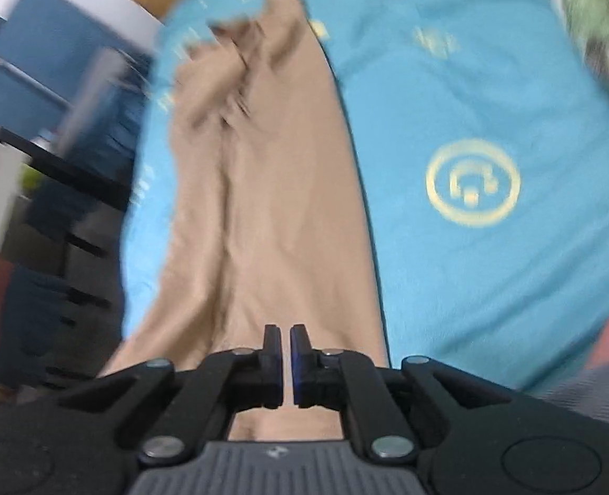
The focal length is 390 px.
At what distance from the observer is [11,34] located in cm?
100.7

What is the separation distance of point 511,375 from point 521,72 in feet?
0.845

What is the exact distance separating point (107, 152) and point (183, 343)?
103.4cm

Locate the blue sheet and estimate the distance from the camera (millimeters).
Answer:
(484,125), 297 millimeters

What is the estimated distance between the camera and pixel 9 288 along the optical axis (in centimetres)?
104.9

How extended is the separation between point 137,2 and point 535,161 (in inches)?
50.19

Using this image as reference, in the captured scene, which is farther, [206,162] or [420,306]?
[206,162]

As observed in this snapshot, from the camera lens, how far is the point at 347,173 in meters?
0.349

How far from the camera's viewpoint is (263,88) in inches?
18.74

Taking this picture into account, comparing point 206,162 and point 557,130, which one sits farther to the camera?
point 206,162

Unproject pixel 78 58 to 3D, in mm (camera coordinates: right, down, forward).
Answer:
(-857, -725, 1191)

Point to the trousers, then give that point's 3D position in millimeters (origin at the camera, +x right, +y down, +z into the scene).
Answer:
(272, 210), at (-31, -37, 390)

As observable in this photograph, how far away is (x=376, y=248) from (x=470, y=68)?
0.665 ft

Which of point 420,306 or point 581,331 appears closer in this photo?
point 581,331

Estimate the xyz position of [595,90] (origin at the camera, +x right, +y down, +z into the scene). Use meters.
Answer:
(0.244, -0.126, 0.238)

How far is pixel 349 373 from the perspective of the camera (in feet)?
0.280

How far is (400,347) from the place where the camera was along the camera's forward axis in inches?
10.68

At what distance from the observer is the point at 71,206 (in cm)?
128.9

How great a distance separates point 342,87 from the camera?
0.408 meters
